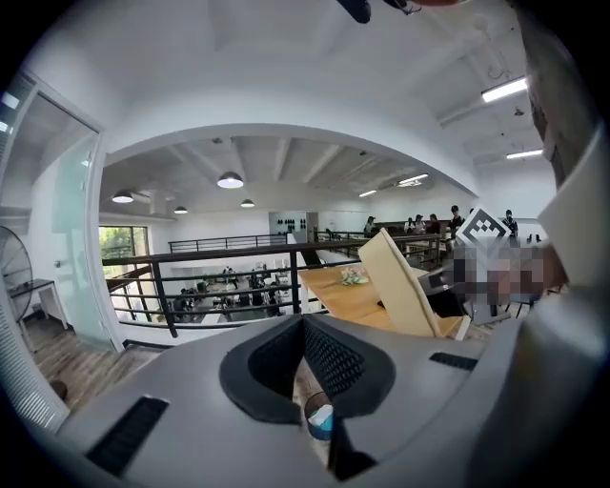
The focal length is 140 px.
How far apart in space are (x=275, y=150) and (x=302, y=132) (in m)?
3.396

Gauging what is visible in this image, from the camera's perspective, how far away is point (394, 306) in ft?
0.459

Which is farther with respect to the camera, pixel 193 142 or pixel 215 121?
pixel 193 142

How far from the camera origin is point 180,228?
5.482m

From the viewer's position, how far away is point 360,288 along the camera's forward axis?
2.641 ft

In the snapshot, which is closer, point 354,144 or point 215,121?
point 215,121

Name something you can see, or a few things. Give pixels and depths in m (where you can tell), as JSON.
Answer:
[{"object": "container", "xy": [401, 286], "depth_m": 0.131}, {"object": "bin", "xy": [320, 419]}]

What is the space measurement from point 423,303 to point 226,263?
23.700 feet

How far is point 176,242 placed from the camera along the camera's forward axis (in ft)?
17.733

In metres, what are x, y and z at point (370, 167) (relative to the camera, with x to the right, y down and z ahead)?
(2.582, -2.935, 4.783)

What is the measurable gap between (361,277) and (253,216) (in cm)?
657.1

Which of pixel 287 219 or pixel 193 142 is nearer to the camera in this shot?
pixel 193 142

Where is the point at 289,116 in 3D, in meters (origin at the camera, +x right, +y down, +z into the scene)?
(-0.126, -1.235, 1.115)

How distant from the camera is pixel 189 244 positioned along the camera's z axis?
18.860 feet

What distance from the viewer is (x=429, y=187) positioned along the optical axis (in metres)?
4.442

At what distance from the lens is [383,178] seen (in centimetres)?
556.0

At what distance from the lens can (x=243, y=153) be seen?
3.861 m

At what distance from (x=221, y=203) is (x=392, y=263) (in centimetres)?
698.1
